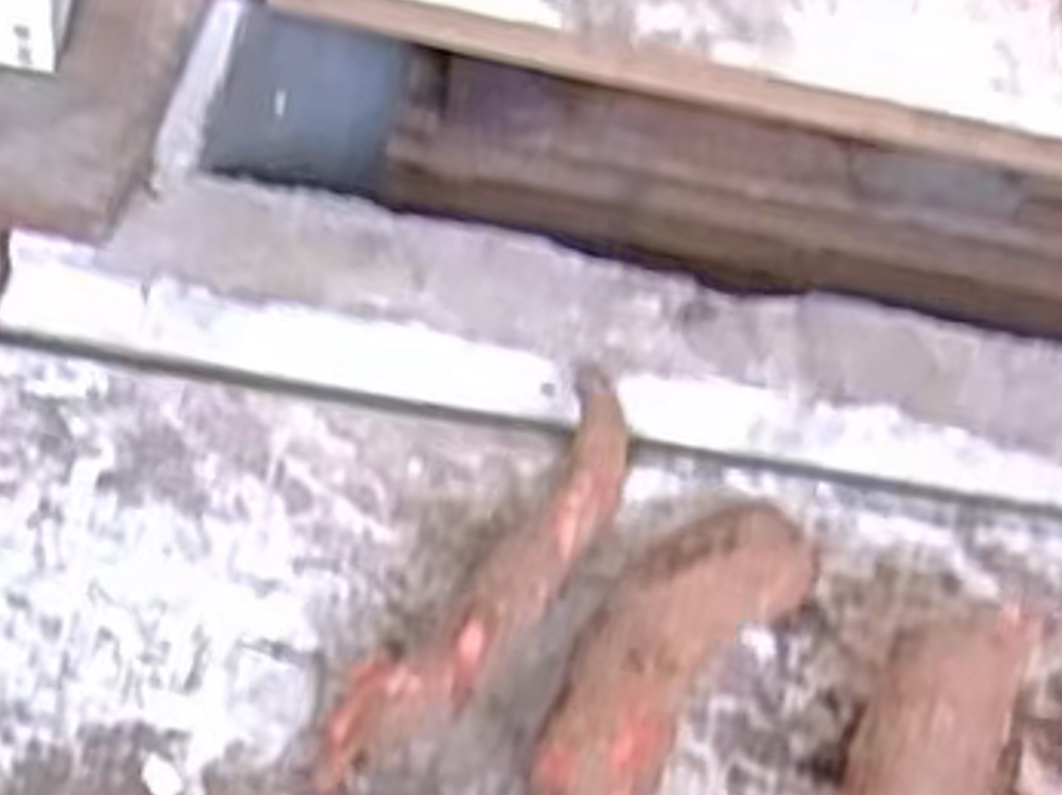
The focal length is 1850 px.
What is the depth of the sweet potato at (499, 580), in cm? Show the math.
Edge pixels: (621, 404), (324, 793)
Actual size ~ 19.3 cm
Size in pixels = sqrt((621 - 324)**2 + (793 - 404)**2) = 489 px
Distance from the camera = focal length * actual size / size in pixels = 1850 * 19.3 / 489 = 73.0 cm
